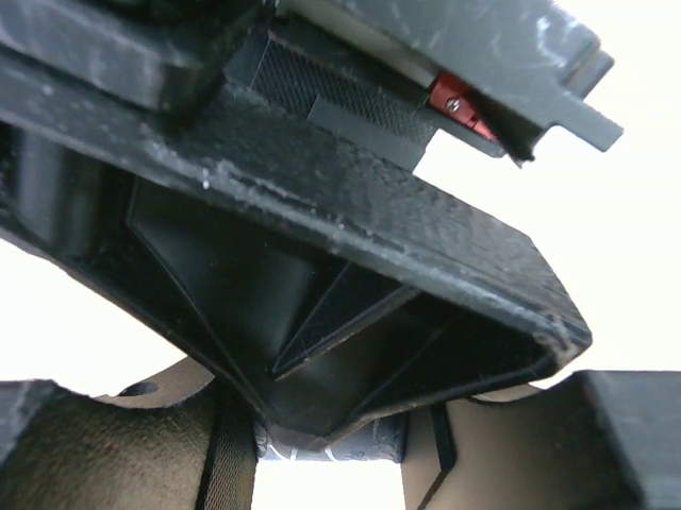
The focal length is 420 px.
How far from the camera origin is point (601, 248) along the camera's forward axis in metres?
0.152

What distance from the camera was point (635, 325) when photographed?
0.157m

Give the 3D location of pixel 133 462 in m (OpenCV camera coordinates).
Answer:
(-0.020, 0.020, 0.040)

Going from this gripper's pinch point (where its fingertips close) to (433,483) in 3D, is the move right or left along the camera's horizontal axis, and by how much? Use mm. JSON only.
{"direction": "right", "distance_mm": 18}

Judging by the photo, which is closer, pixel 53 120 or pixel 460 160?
pixel 53 120

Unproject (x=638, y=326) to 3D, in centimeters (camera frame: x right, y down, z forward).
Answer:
(11.3, 2.6, 15.7)

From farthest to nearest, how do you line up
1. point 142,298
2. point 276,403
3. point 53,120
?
point 276,403 → point 142,298 → point 53,120

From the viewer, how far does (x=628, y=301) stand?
0.155 metres

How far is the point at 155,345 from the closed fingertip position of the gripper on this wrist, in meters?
0.068

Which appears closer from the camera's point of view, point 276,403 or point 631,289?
point 276,403

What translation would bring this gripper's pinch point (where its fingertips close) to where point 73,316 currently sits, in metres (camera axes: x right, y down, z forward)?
(-0.096, 0.004, 0.004)

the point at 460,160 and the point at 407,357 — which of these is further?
the point at 460,160

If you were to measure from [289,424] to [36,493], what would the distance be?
2.71 inches

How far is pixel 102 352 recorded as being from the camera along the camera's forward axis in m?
0.156

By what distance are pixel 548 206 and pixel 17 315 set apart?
198 mm

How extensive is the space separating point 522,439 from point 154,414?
0.037 m

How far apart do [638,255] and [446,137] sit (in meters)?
0.084

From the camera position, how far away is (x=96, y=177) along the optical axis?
0.140ft

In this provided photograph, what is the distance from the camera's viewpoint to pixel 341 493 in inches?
6.60

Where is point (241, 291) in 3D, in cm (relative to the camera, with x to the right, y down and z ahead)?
(-1.7, 0.6, 6.9)

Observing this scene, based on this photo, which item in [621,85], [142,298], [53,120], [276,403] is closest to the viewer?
[53,120]

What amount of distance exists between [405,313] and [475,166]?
0.303ft

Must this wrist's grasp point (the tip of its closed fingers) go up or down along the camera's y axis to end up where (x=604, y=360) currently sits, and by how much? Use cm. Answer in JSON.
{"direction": "down", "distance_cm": 2.2}

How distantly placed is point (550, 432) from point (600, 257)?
14.2 cm

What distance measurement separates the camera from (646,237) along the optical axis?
15.1cm

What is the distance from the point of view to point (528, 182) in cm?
14.8

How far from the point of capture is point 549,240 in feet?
0.497
